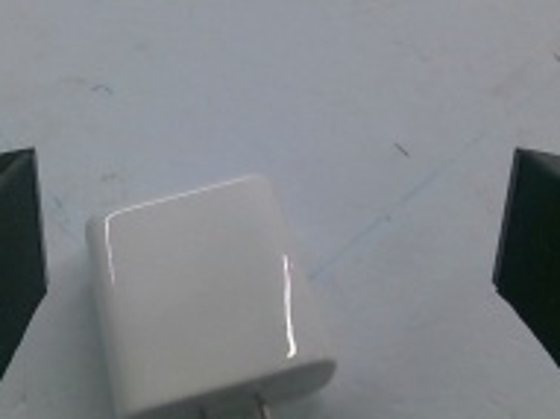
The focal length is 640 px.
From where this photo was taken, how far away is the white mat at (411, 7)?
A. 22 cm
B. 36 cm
A
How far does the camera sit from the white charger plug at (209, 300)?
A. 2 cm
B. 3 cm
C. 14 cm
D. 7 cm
C
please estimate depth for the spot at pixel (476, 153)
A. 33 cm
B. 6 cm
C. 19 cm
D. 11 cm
C
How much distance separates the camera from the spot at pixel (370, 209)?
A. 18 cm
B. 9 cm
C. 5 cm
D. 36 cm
A
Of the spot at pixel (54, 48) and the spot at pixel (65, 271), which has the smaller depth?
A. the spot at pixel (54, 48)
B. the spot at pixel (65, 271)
B
